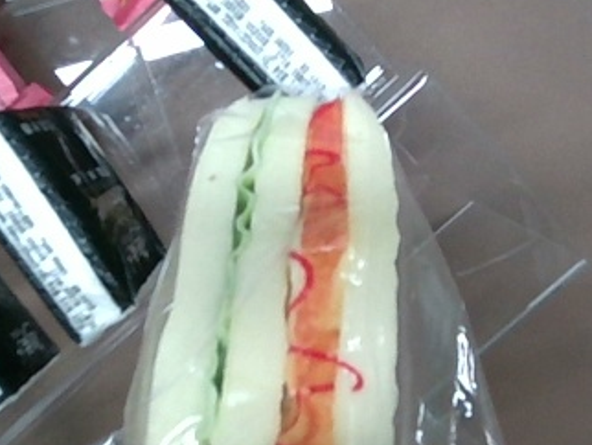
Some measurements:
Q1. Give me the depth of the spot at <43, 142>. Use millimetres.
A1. About 221 millimetres

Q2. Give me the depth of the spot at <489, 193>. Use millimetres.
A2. About 352 millimetres

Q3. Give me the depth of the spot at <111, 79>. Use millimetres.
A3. About 350 millimetres

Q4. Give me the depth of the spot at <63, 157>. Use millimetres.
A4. About 228 millimetres

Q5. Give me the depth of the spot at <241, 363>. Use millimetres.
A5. About 145 millimetres

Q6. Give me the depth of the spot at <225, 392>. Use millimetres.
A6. About 142 millimetres

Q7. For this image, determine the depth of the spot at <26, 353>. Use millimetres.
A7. About 243 millimetres

